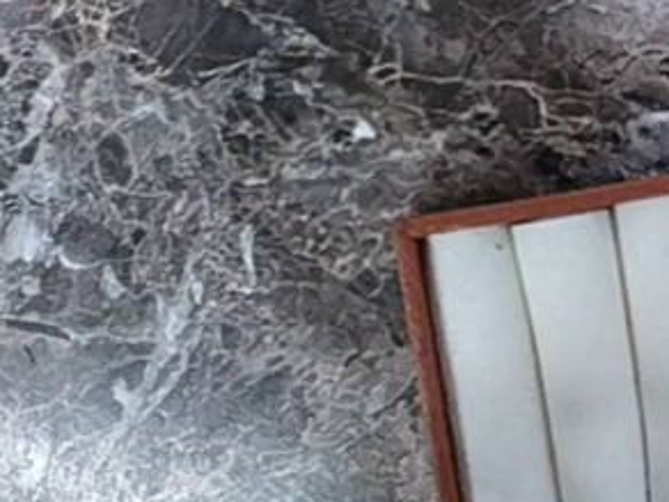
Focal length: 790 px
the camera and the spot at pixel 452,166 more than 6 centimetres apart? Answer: yes
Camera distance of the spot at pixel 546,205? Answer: About 11.6 centimetres.
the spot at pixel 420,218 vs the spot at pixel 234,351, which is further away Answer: My answer is the spot at pixel 234,351.
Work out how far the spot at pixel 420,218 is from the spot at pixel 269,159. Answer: Straight line: 4.1 centimetres.
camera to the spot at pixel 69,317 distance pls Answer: Maybe 16.0 centimetres.
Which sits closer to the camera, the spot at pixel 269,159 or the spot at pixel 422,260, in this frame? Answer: I'd say the spot at pixel 422,260.
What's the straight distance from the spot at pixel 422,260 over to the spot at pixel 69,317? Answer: Roughly 8.0 centimetres.
